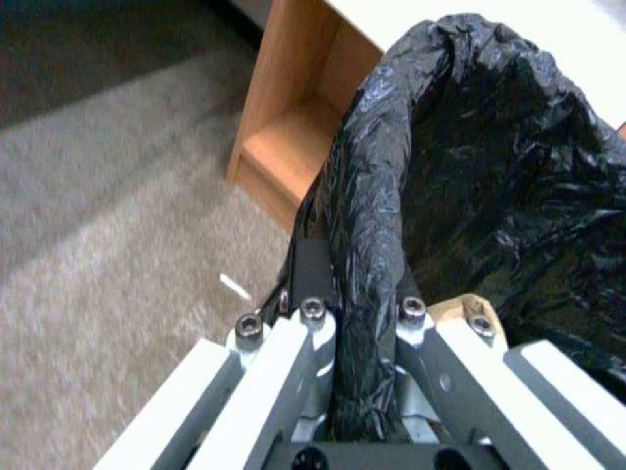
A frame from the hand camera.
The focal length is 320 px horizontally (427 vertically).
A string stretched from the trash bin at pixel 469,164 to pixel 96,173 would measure 49.5 cm.
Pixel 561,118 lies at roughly 16.7 cm from the camera.
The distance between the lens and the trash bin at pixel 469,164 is 18.7 cm.
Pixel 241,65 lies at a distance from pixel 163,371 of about 58.7 cm.
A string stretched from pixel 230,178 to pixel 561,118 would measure 47.5 cm.
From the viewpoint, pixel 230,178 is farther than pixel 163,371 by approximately 17.7 cm.
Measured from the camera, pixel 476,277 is 21.3 cm away.
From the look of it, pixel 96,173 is 46.5 cm from the camera.
